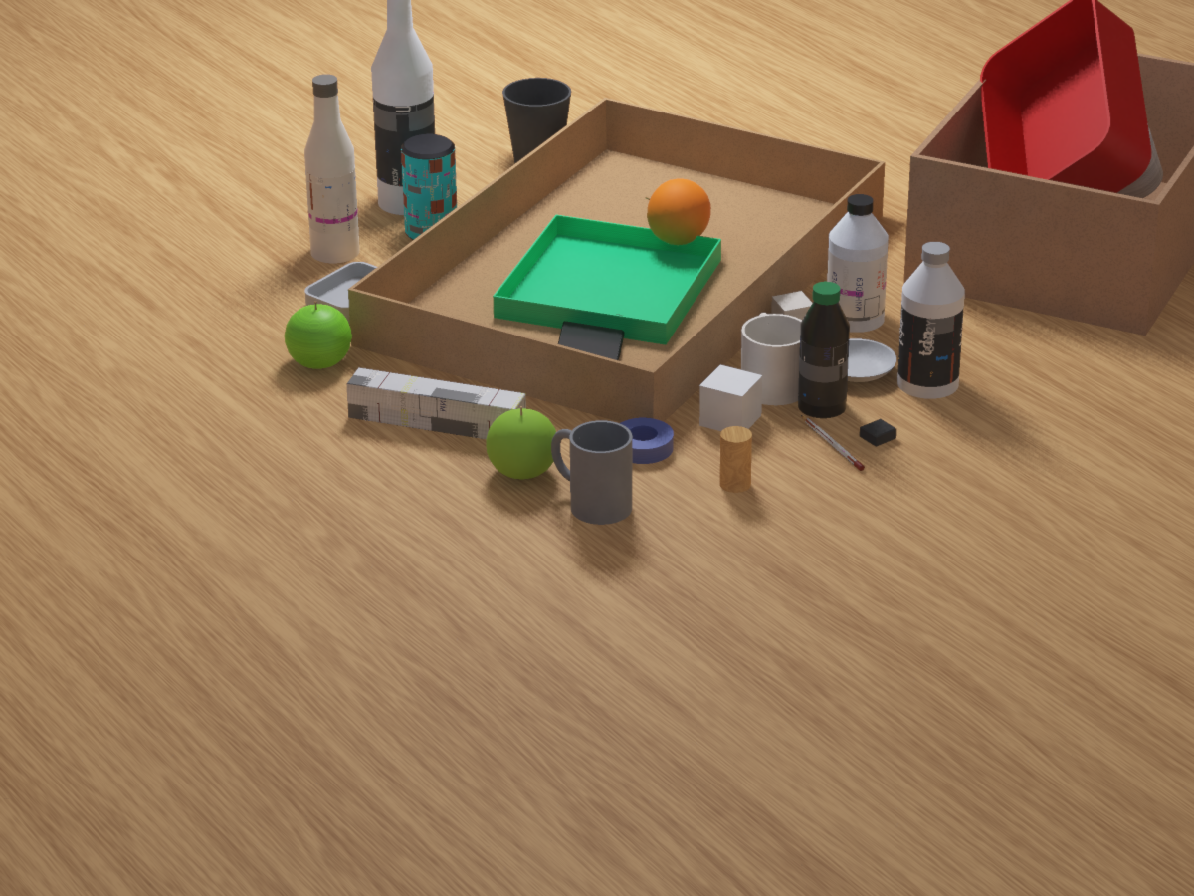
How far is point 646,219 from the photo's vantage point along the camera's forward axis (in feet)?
12.03

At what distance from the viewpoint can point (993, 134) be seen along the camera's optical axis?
3.56 meters

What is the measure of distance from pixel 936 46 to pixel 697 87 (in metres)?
0.36

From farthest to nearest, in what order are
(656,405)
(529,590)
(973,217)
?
1. (973,217)
2. (656,405)
3. (529,590)

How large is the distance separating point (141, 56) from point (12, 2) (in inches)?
11.51

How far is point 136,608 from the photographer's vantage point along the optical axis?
294.5 cm

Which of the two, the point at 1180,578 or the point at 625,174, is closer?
the point at 1180,578

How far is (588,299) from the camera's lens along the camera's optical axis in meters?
3.48

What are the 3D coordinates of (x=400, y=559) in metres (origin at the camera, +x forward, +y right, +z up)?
(3.019, -0.203, -0.114)

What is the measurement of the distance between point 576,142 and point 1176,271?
0.79 metres

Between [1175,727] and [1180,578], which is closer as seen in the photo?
[1175,727]

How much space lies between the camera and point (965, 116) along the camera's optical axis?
3.57 metres

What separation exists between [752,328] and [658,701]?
633 mm

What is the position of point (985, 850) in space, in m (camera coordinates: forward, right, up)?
(2.610, 0.346, -0.359)

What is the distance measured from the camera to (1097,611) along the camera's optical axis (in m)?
2.93

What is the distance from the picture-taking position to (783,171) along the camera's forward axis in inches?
146.25

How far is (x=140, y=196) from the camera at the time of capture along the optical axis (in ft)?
12.26
